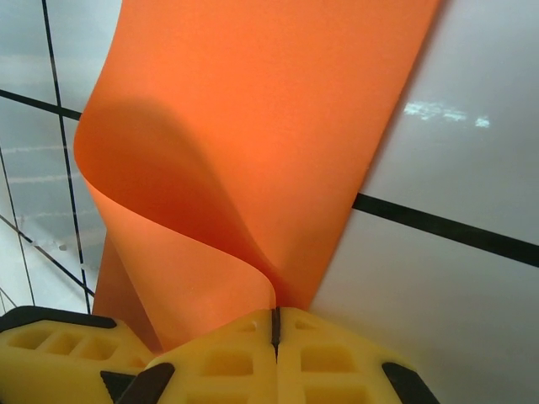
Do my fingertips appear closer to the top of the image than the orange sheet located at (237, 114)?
No.
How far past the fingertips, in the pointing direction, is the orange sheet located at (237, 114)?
0.019 m.
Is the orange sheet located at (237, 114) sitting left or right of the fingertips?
Left, no doubt.
